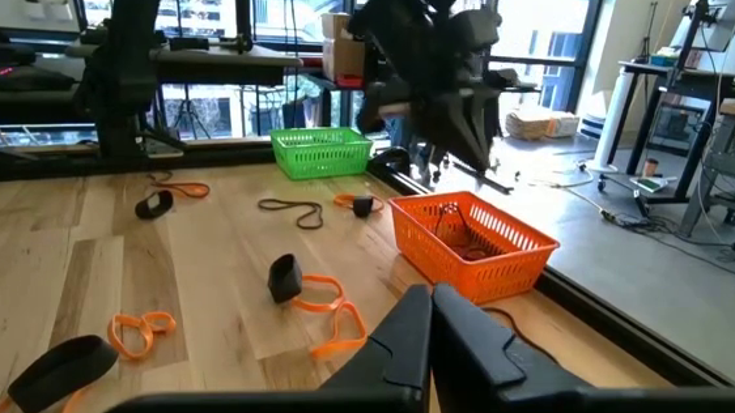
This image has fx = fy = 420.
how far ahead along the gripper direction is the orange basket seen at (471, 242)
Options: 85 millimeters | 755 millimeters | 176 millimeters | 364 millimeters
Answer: 364 millimeters
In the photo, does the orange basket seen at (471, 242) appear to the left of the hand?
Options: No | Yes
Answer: No
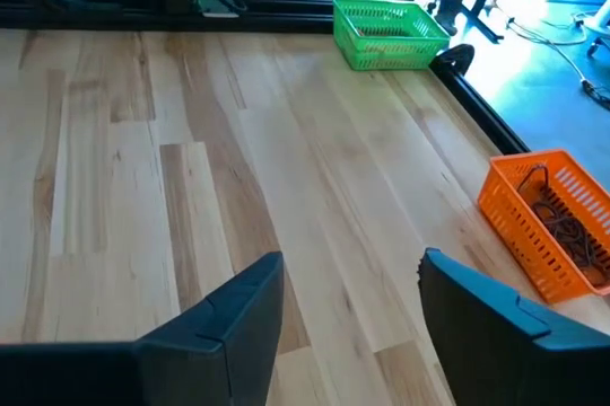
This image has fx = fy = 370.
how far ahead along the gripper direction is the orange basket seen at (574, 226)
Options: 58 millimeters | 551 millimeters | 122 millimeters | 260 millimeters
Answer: 260 millimeters
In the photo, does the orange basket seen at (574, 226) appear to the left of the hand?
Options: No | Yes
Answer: No
